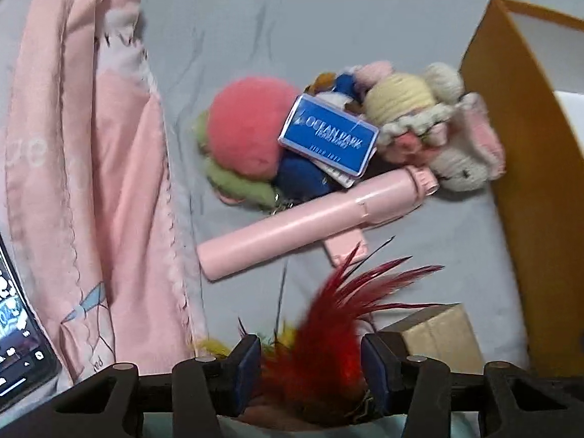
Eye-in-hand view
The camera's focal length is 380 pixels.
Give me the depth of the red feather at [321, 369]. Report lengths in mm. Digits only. 215
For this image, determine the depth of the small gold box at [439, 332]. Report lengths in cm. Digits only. 20.7
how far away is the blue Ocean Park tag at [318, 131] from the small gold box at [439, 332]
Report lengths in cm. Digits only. 14.5
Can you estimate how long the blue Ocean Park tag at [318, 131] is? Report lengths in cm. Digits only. 5.9
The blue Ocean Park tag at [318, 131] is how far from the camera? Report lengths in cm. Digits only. 23.7
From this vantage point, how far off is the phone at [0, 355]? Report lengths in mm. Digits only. 158
